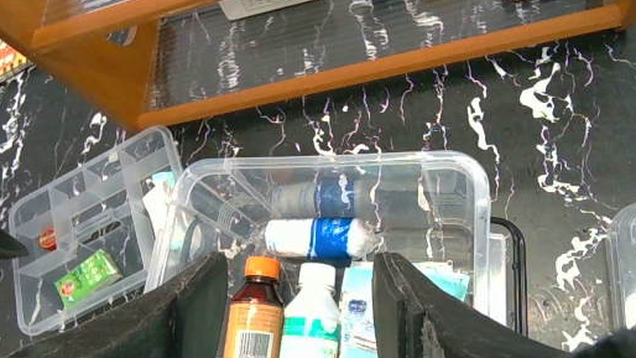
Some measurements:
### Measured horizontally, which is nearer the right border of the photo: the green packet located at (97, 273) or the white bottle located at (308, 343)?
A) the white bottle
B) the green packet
A) the white bottle

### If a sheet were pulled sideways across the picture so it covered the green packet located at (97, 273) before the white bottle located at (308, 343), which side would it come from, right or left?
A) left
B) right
A) left

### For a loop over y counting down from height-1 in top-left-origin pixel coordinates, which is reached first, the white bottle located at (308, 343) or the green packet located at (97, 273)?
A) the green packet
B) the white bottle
B) the white bottle

